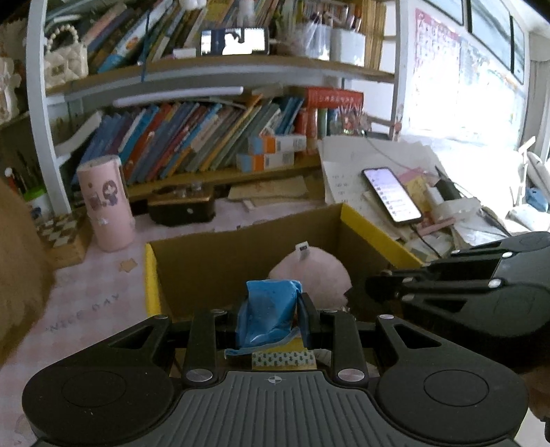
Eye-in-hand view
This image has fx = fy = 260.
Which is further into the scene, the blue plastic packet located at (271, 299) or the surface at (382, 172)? The surface at (382, 172).
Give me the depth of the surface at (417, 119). ~113.9 centimeters.
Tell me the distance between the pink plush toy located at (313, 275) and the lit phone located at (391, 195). ~34.4 centimeters.
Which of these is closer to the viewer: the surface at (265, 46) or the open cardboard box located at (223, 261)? The open cardboard box located at (223, 261).
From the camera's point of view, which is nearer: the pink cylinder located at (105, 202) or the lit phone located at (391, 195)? The pink cylinder.
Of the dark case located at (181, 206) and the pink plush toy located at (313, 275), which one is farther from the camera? The dark case.
